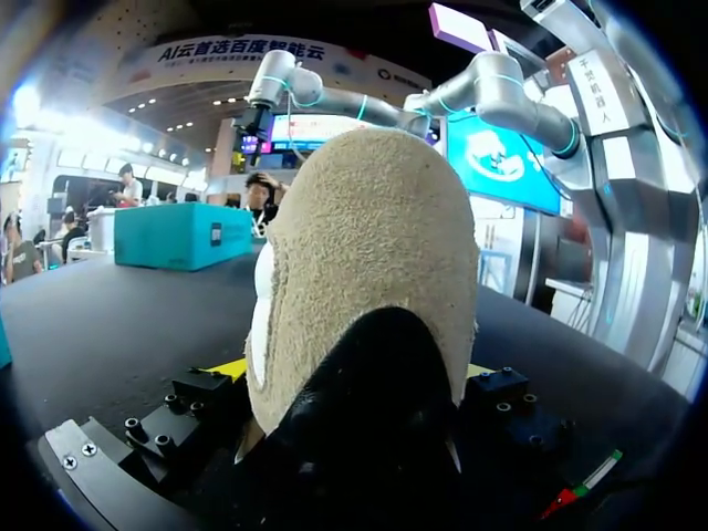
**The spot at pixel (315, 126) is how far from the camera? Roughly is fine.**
6.2 meters

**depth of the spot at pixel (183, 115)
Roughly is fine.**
4.6 meters

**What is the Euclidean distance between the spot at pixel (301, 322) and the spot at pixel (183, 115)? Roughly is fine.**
8.5 meters

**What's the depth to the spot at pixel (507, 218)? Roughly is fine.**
2.7 meters

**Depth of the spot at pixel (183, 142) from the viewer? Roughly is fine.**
5.0 meters

